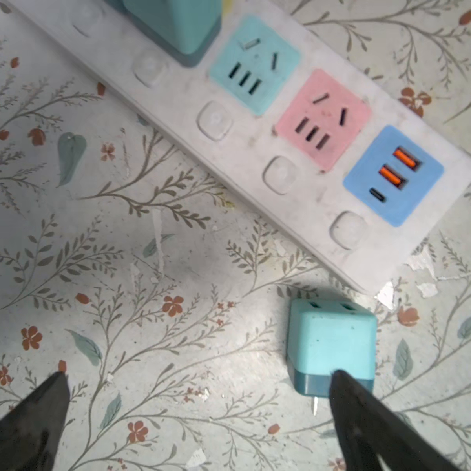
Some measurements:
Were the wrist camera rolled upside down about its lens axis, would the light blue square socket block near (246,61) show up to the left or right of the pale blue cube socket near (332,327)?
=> Right.
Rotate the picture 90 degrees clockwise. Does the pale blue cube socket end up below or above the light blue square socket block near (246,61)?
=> Below.
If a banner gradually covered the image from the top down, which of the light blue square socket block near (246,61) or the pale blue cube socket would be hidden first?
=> The light blue square socket block.
